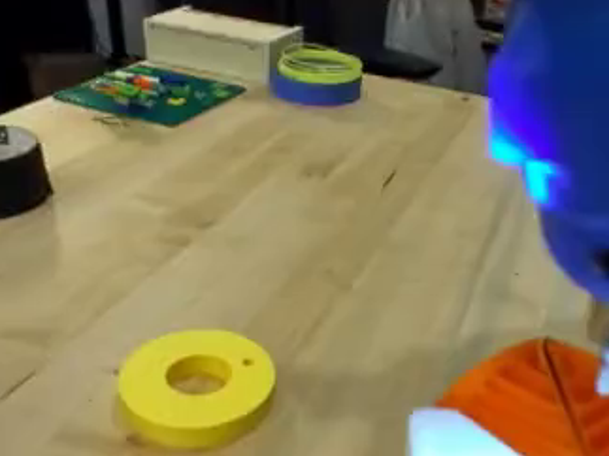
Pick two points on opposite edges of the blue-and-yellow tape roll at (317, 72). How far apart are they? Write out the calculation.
Actual size ≈ 11.1 cm
Opposite edges: (274, 69), (361, 82)
Size in the image = √((361 - 274)² + (82 - 69)²) = 88 px
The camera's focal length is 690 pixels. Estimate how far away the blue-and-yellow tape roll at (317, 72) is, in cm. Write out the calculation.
Depth = focal length · actual size / size in the image = 690 · 11.1 / 88 = 87.0 cm
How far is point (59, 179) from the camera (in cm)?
62.8
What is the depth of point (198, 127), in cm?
76.4
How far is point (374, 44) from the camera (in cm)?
151.3
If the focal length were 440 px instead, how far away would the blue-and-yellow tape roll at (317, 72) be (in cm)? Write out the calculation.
Depth = focal length · actual size / size in the image = 440 · 11.1 / 88 = 55.5 cm
